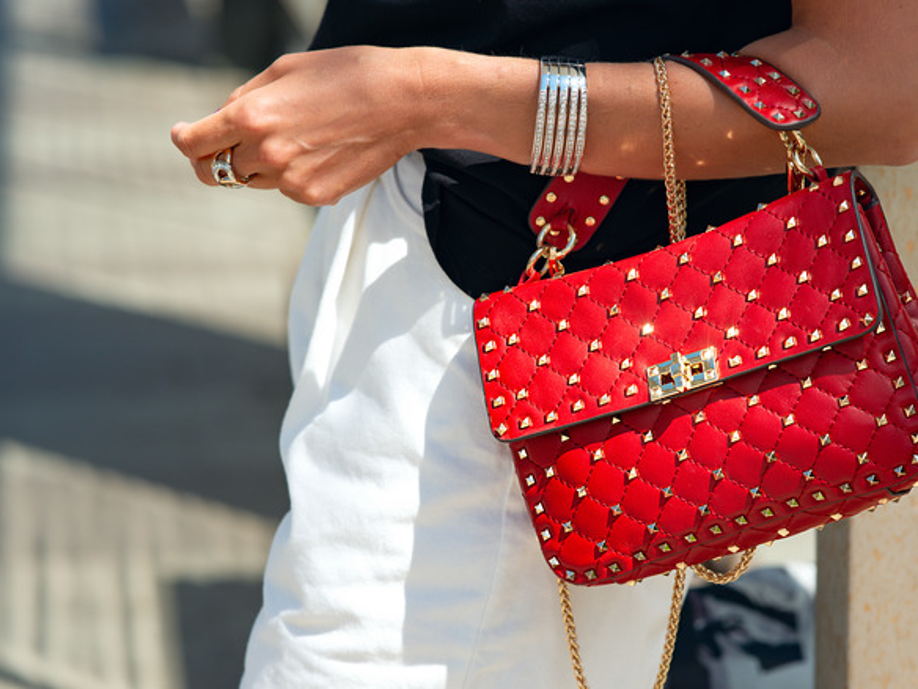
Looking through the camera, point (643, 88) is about 99.1 cm away.
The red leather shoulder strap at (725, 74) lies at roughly 98.1 cm from the camera.
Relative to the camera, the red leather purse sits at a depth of 99.1 cm.
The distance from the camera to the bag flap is 100.6 cm.
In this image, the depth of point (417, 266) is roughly 107.7 cm.
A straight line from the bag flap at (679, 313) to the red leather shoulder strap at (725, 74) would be 13.4 cm long.
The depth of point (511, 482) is 107.3 cm.
